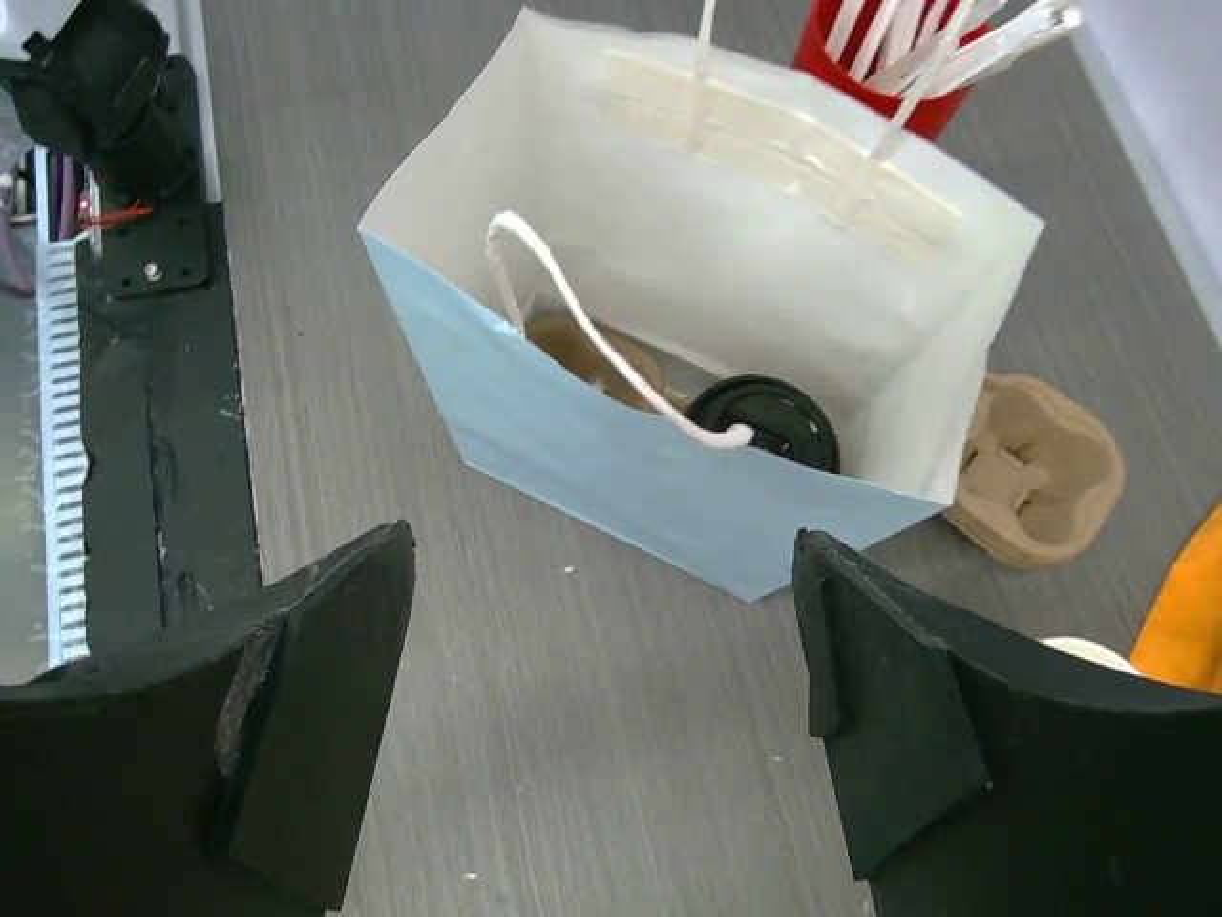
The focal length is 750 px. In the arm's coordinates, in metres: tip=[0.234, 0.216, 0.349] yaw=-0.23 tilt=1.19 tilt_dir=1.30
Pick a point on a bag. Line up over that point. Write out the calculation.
Bag: at (732, 214)
Going straight down, the gripper lands at: (565, 650)
Offset right in the picture ~ 0.070 m
Offset up in the picture ~ 0.185 m
Picture right, in the arm's axes = (cos(yaw), sin(yaw)) = (cos(-0.23), sin(-0.23)) = (0.974, -0.228)
Picture up, in the arm's axes = (-sin(yaw), cos(yaw)) = (0.228, 0.974)
Move = offset right * picture right + offset up * picture up = 0.070 * (0.974, -0.228) + 0.185 * (0.228, 0.974) = (0.110, 0.164) m
Target = tip + move = (0.234, 0.216) + (0.110, 0.164) = (0.344, 0.380) m
Distance to move = sqrt(0.110**2 + 0.164**2) = 0.197 m
Lined up to begin with (within 0.02 m)? 0.197 >= 0.02, so no
